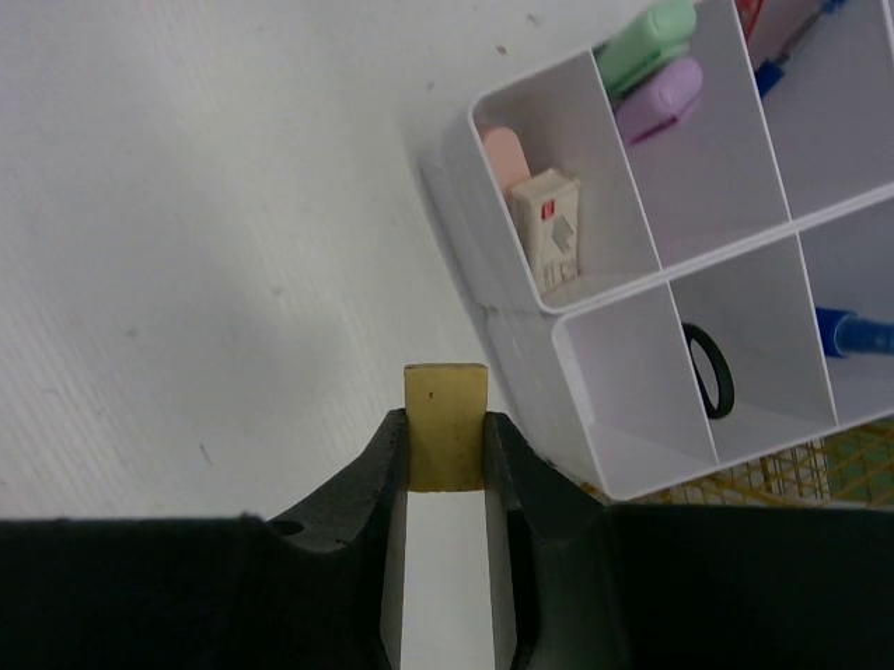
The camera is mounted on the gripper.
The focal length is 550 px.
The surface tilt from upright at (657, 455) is 2°.
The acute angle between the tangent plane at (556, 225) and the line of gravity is 60°.
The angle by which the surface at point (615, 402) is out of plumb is 0°.
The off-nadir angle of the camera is 21°.
